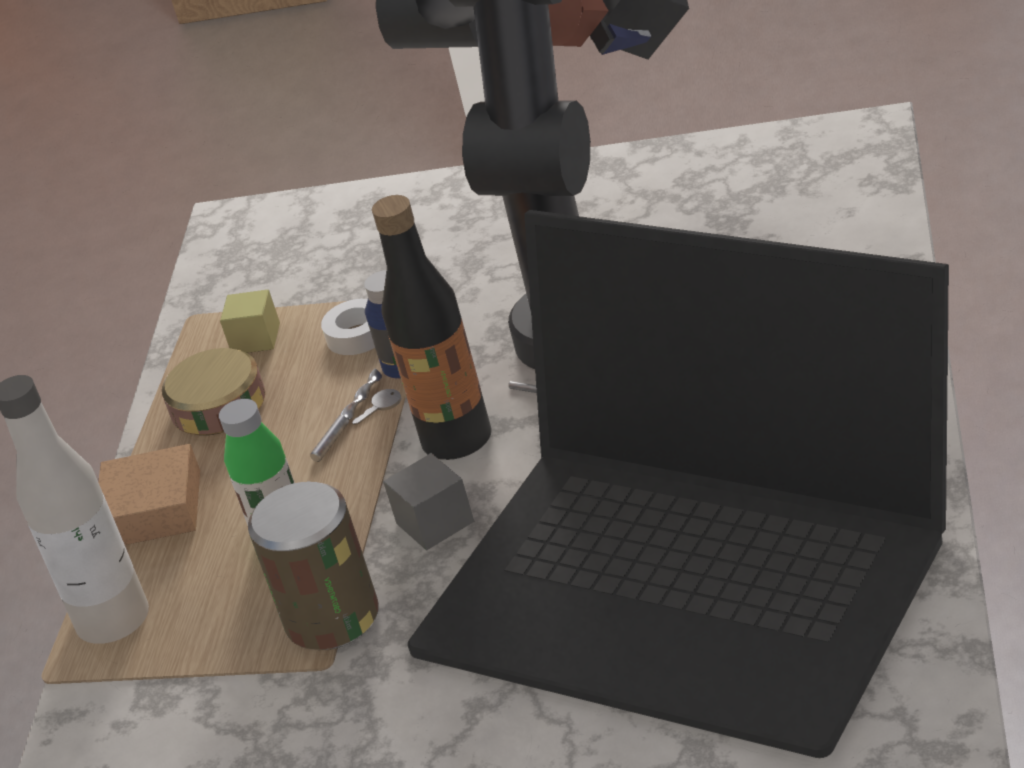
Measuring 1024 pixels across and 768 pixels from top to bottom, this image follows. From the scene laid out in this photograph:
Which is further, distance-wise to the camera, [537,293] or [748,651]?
[537,293]

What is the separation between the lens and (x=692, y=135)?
2.152 m

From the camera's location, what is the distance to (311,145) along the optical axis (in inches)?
162.39

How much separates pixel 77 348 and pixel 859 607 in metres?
2.380

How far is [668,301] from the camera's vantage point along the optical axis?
167.9 centimetres

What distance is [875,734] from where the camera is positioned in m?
1.511

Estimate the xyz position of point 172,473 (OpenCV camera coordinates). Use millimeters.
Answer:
(-278, 73, 1843)

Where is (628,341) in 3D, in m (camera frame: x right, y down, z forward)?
(0.089, -0.032, 1.712)

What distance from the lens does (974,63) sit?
3.880m

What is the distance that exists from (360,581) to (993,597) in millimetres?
1409

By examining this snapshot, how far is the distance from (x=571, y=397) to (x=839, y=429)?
226 millimetres

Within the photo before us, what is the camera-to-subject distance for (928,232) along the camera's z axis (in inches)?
76.76

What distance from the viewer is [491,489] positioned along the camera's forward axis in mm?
1797

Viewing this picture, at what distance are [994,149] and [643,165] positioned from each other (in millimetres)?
1678

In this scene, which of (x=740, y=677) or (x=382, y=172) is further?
(x=382, y=172)

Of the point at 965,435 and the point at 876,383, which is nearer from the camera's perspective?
the point at 876,383

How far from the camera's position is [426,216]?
84.09 inches
